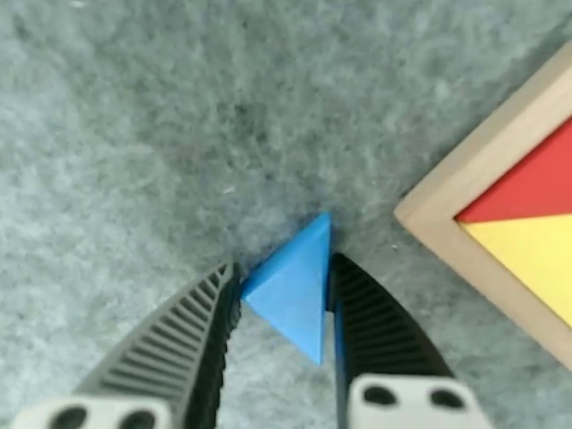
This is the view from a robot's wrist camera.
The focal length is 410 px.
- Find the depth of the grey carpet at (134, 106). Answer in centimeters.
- 9.7 cm.
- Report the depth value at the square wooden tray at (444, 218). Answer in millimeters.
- 104 mm.
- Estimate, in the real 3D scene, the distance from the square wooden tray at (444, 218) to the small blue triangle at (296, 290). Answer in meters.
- 0.043 m.
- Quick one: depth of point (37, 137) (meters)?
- 0.100 m.
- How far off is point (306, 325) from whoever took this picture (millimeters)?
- 115 mm.
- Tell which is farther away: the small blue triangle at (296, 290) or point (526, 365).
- Point (526, 365).
